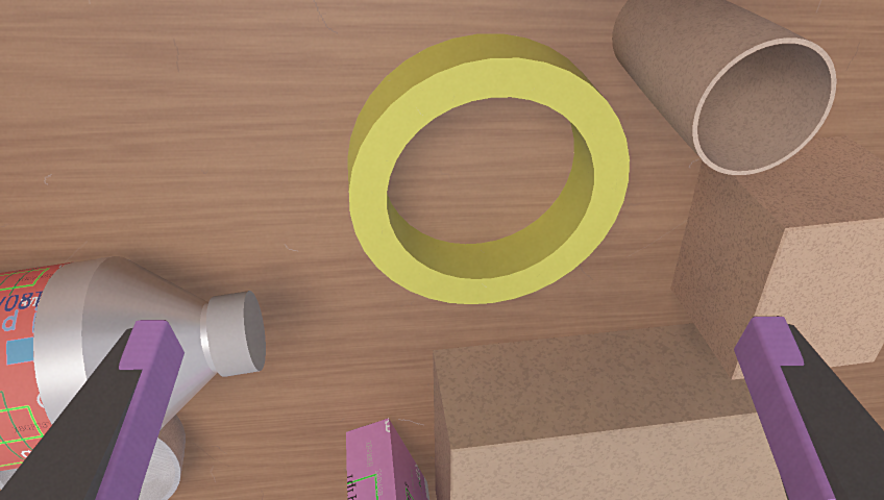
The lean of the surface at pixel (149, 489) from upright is 4 deg.
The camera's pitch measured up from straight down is 37 deg.
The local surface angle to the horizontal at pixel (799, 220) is 90 deg.
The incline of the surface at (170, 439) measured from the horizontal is 88 deg.
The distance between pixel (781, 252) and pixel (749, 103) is 5.3 cm.
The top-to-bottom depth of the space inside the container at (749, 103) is 6.2 cm.
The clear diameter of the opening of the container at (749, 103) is 3.7 cm.
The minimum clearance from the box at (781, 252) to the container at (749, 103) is 3.8 cm.
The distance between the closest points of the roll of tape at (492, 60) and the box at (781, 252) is 4.2 cm.
